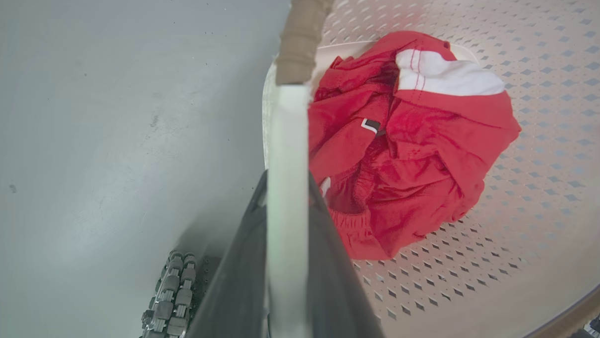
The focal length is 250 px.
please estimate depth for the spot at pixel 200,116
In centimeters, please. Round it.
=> I'd estimate 37 cm.
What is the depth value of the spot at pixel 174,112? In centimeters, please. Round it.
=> About 36 cm from the camera.
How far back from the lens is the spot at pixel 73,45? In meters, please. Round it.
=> 0.30 m from the camera.
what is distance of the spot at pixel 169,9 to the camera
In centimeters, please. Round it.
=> 32 cm, roughly.
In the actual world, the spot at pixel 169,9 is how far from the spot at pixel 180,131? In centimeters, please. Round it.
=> It's about 17 cm.
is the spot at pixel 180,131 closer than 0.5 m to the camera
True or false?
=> True
